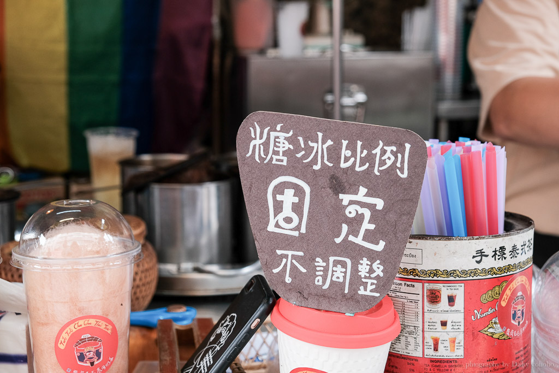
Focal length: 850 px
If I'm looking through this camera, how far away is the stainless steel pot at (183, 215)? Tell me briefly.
Close to 109.9 cm.

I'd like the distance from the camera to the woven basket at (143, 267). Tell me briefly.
Roughly 95.7 cm.

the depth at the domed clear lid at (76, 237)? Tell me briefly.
Close to 74.5 cm.

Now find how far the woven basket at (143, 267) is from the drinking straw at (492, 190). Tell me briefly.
About 43.4 cm apart.

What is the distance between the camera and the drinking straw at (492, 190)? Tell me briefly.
About 68.1 cm.

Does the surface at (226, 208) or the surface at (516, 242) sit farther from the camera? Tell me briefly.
The surface at (226, 208) is the more distant one.

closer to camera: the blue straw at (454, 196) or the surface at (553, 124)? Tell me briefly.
The blue straw at (454, 196) is closer to the camera.

